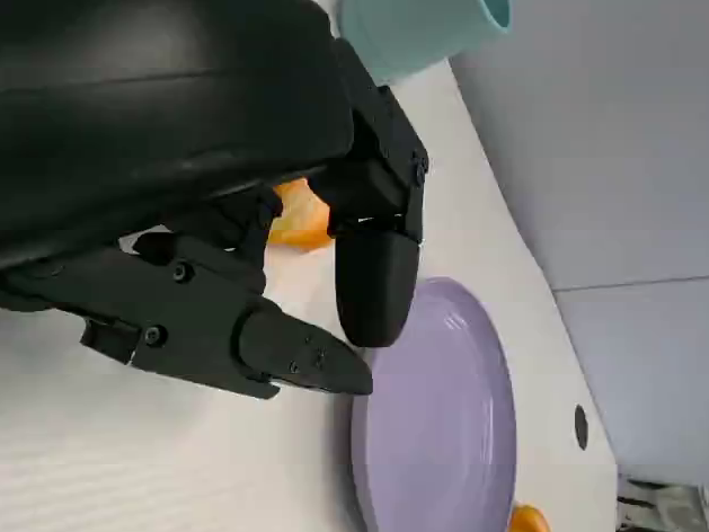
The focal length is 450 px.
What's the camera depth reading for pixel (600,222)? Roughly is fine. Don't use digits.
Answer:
fifty-one centimetres
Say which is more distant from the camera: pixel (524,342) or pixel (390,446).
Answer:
pixel (524,342)
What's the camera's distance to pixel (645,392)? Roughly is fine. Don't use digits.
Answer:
sixty-two centimetres
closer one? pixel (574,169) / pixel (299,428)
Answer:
pixel (299,428)
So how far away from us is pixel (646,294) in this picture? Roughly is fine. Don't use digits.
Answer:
fifty-four centimetres
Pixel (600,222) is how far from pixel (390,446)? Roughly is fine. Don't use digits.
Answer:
thirty-nine centimetres
